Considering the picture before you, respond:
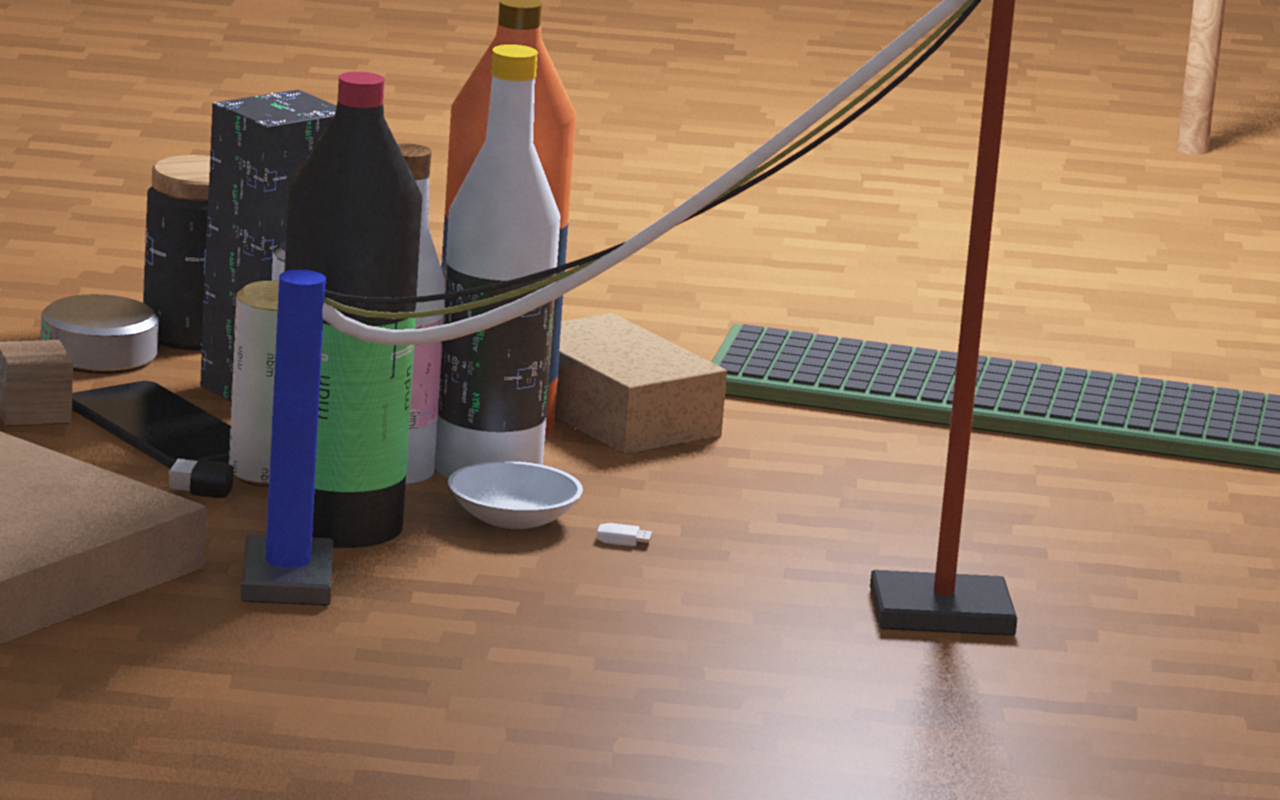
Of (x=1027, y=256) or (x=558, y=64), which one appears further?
(x=558, y=64)

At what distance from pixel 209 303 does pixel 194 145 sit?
61.3 cm

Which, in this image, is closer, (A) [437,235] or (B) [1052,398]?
(B) [1052,398]

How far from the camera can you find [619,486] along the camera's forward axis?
320.3cm

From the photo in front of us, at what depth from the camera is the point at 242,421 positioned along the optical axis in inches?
123.54

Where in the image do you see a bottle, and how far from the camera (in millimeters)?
(360, 256), 2989 millimeters

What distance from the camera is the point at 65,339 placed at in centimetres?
333.5

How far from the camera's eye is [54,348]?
10.654ft

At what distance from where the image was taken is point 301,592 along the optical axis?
2954mm

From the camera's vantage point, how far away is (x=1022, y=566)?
3115 mm

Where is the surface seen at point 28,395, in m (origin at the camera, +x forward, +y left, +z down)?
(3.223, 0.427, -0.003)

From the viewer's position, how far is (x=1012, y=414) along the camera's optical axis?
3.362 m

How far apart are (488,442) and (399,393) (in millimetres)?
147

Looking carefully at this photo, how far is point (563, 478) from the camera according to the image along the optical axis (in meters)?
3.150

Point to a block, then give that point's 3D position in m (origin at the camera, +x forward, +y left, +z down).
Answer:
[35, 383], at (3.222, 0.422, -0.012)

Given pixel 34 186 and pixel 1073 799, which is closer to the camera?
pixel 1073 799

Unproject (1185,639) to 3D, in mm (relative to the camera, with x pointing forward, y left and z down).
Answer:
(3012, -356, 156)

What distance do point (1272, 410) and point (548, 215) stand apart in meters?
0.607

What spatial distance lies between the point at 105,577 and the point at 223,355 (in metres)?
0.406
